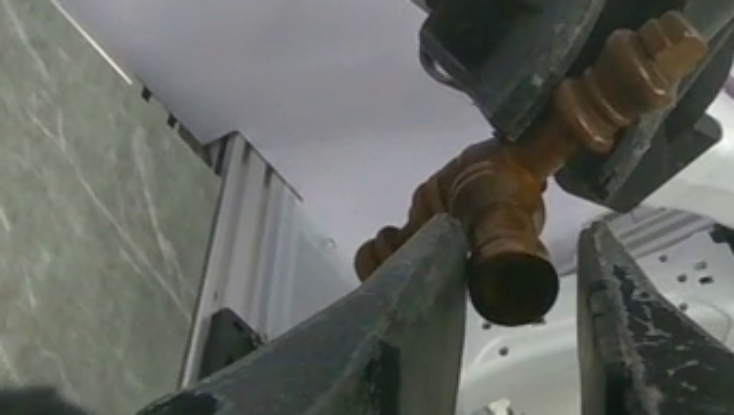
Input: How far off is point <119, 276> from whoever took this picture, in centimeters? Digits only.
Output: 60.3
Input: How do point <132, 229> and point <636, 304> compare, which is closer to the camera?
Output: point <636, 304>
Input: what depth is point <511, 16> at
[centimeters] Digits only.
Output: 21.5
